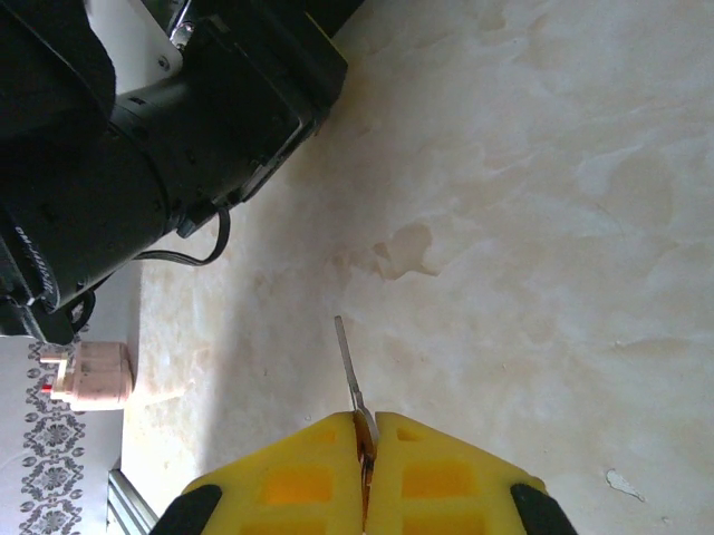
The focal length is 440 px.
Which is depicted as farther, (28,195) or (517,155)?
(517,155)

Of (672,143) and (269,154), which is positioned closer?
(672,143)

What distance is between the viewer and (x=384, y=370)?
9.06 inches

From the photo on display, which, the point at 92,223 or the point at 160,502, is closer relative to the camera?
the point at 92,223

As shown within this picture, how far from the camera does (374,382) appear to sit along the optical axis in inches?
9.24

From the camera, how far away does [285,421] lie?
0.979 feet

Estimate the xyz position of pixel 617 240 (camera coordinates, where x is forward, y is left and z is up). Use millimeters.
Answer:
(149, -89, 11)

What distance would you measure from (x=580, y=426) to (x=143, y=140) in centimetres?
18.7

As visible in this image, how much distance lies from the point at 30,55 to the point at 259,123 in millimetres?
95

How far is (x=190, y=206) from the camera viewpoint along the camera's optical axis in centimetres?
17.6

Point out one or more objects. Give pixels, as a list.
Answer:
- key (347,361)

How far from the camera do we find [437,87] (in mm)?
210

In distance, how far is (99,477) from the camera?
0.637m

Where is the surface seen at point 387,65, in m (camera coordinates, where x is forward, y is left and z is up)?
(0.237, -0.016, 0.112)

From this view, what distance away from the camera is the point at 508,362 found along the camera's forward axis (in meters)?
0.177

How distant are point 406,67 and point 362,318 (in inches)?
5.31

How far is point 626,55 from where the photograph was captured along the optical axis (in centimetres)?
14.9

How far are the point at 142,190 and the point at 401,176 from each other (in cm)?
12.4
